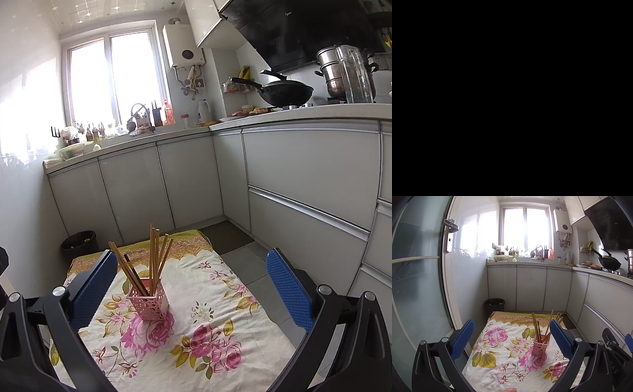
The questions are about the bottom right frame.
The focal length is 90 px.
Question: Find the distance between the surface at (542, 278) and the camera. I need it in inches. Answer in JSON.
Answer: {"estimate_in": 46.9}

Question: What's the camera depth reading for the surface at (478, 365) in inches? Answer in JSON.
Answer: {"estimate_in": 12.8}

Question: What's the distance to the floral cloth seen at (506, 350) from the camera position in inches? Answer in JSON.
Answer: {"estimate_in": 17.8}

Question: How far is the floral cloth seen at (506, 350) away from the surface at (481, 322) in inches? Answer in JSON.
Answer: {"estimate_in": 27.1}

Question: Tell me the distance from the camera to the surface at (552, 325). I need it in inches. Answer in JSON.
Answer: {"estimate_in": 4.2}

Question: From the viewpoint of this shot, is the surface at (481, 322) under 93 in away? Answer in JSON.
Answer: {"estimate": true}

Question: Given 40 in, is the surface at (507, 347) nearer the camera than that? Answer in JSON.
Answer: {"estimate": true}

